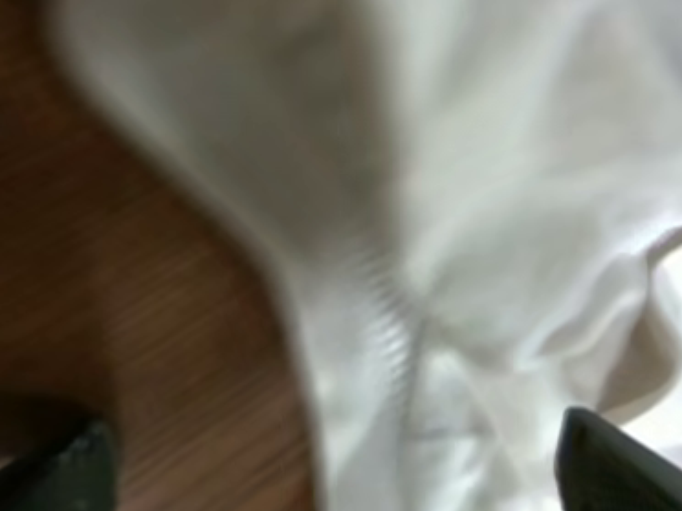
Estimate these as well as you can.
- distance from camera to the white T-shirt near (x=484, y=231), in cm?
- 11.8 centimeters.
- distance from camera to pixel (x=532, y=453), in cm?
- 13.3 centimeters.
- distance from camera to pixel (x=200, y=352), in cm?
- 10.0 centimeters.
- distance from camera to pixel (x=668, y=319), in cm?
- 14.4 centimeters.
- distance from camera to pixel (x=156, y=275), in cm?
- 9.4 centimeters.
